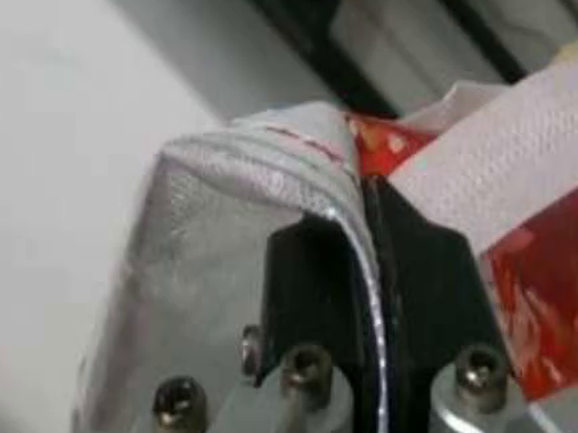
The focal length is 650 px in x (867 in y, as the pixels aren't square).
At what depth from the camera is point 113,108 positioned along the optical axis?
90.9 cm

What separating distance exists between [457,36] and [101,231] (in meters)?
0.794

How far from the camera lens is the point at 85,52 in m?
0.874

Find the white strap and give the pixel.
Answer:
(553, 133)

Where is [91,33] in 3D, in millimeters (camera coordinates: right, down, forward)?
(-265, -183, 858)

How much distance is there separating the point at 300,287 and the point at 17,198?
3.371 ft

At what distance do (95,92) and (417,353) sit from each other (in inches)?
34.25

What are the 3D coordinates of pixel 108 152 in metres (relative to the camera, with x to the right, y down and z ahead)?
(-0.265, -0.071, 0.948)

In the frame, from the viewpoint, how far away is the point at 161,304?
0.556ft

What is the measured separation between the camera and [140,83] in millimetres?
875

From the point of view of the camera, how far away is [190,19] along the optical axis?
91.2cm

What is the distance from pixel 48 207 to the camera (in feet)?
3.390

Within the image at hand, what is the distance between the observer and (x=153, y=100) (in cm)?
88.5

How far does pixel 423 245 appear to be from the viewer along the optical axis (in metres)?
0.116
